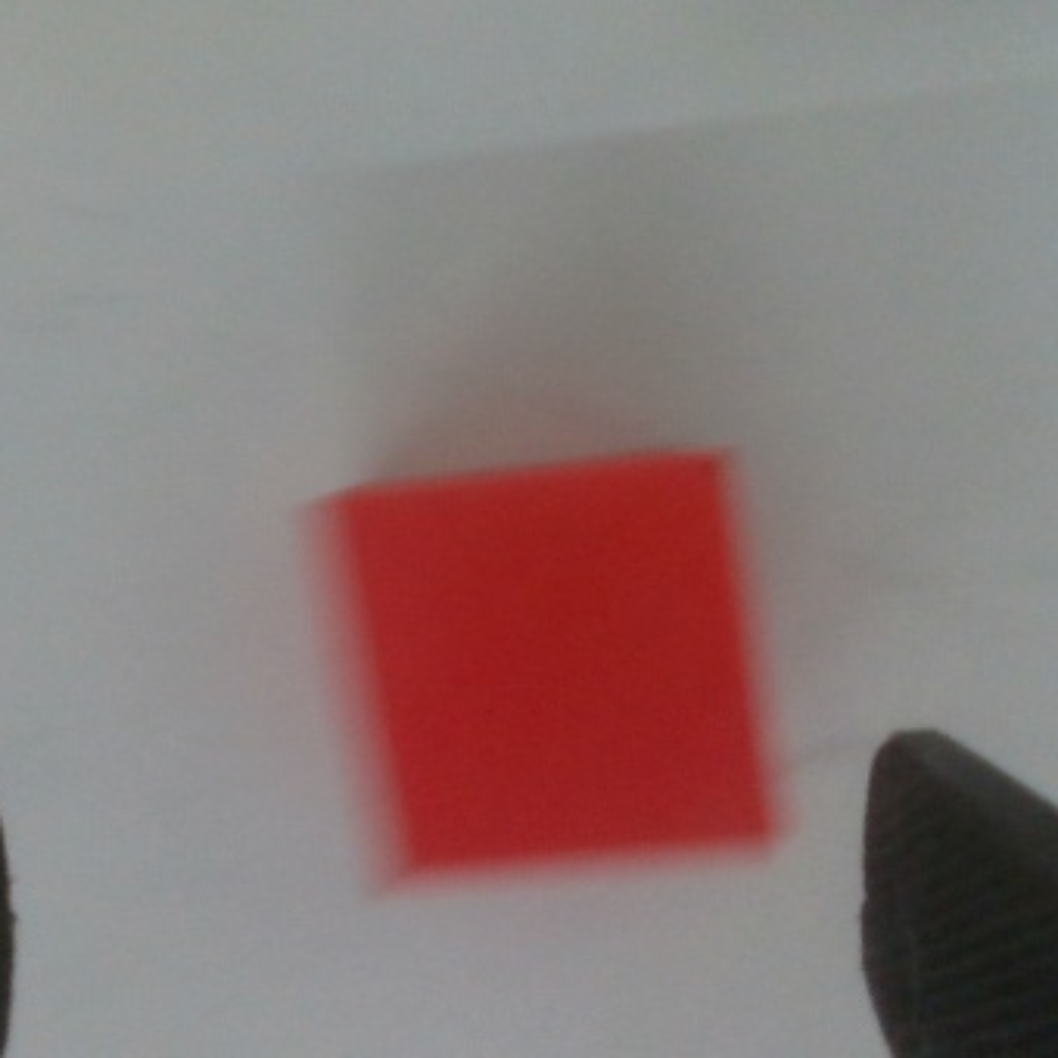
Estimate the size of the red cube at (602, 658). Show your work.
Physical size ≈ 5.0 cm
Endpoints: (362, 688), (751, 640)
Apparent size = √((751 − 362)² + (688 − 640)²) = 392 px
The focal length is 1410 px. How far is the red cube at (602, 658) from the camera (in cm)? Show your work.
Depth = focal length × physical size ÷ apparent size = 1410 × 5.0 ÷ 392 = 18.0 cm
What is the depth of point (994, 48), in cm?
20.9
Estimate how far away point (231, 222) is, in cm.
21.6
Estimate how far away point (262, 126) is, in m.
0.214
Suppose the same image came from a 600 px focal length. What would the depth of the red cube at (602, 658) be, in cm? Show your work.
Depth = focal length × physical size ÷ apparent size = 600 × 5.0 ÷ 392 = 7.7 cm
